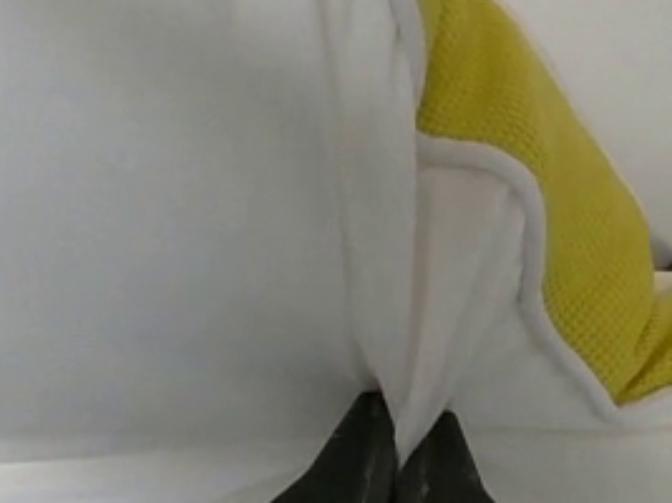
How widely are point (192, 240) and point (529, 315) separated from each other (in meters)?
0.07

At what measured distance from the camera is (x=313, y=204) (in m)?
0.18

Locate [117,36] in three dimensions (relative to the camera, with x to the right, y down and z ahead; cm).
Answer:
(-3.8, -3.8, 18.2)

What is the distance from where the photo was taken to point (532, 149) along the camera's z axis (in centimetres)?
16.3

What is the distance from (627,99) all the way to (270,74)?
15.7cm

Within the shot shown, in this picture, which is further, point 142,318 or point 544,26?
point 544,26

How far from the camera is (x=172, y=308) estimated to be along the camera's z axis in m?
0.20

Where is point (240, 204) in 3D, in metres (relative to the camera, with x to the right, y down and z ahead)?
(-0.017, -0.008, 0.186)

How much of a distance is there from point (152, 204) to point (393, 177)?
51mm

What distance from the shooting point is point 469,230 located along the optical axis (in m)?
0.16

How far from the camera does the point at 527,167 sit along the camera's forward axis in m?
0.16

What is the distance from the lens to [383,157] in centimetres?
16.7

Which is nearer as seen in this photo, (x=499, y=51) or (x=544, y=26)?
(x=499, y=51)

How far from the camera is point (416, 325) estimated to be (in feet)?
0.52

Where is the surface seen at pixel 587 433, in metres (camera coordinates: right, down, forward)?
(0.051, 0.037, 0.194)

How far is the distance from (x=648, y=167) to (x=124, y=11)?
0.18 m

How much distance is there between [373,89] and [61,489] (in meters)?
0.12

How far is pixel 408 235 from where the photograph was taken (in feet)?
0.54

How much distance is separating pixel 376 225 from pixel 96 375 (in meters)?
0.08

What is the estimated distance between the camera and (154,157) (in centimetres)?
18.9

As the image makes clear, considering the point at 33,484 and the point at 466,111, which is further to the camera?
the point at 33,484
